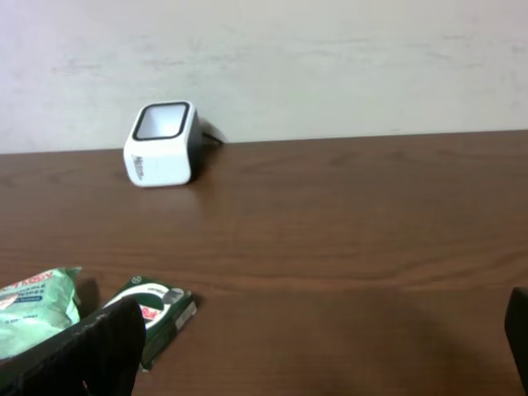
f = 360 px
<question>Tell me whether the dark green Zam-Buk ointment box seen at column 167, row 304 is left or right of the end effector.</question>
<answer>left</answer>
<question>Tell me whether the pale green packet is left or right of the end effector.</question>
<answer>left</answer>
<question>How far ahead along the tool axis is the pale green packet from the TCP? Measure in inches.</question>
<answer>5.5</answer>
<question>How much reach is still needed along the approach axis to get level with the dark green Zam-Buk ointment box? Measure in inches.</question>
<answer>5.9</answer>
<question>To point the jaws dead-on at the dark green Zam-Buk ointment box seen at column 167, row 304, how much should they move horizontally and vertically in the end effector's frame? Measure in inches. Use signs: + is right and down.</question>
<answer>(-4.7, 4.9)</answer>
